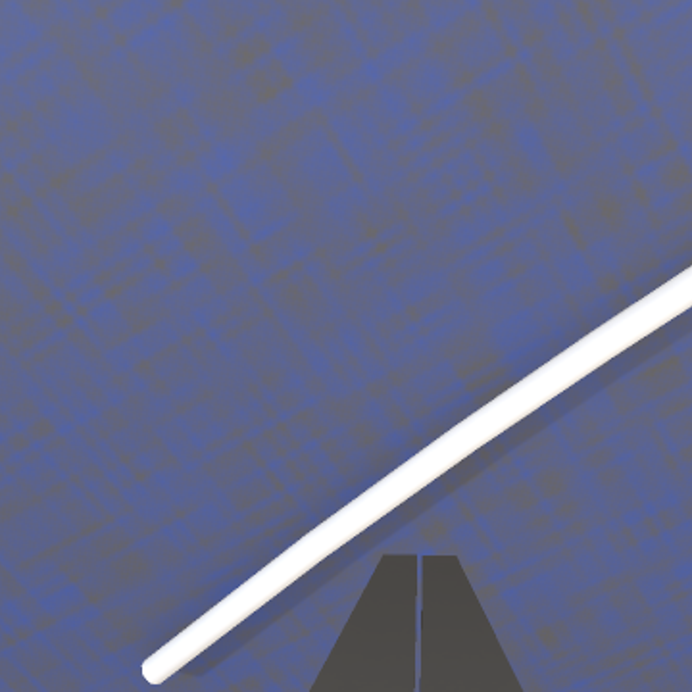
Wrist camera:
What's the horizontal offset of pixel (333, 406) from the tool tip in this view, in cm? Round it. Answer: 2 to the left
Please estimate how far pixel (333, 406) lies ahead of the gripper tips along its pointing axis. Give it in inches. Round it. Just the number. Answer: 3
